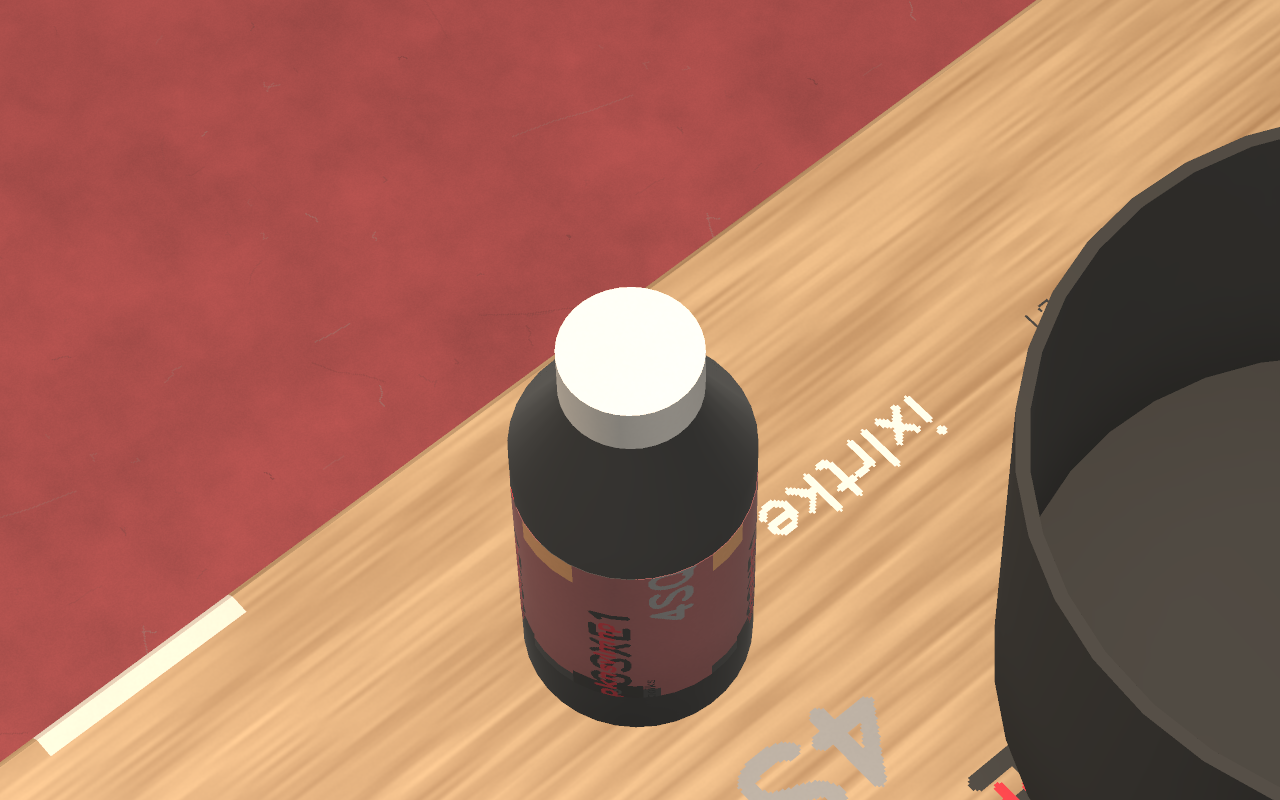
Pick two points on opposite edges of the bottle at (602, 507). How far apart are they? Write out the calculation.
Physical size ~ 5.1 cm
Opposite edges: (512, 507), (756, 507)
Size in the image = 756 - 512 = 244 px
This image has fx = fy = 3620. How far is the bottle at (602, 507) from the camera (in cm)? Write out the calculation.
Depth = focal length * physical size / size in the image = 3620 * 5.1 / 244 = 75.7 cm
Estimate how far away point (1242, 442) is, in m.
0.835
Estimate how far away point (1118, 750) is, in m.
0.723
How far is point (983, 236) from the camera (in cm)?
87.0
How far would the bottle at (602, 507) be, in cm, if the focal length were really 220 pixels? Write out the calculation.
Depth = focal length * physical size / size in the image = 220 * 5.1 / 244 = 4.6 cm
